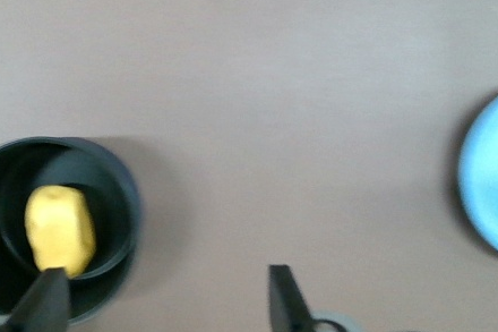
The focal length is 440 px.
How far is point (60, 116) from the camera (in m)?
0.466
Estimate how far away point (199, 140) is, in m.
0.468
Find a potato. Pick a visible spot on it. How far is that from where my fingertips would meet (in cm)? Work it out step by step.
Where the fingertips would meet: at (167, 280), depth ~ 16.4 cm
Potato: at (61, 230), depth ~ 41.4 cm
Ahead = object depth - fingertip depth = 41.4 - 16.4 = 25.0 cm
Right of the fingertips ~ -11.7 cm
Down from the fingertips ~ 4.4 cm
Straight-line distance = sqrt(ahead**2 + right**2 + down**2) = sqrt(25.0**2 + (-11.7)**2 + 4.4**2) = 28.0 cm
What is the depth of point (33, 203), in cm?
41.8
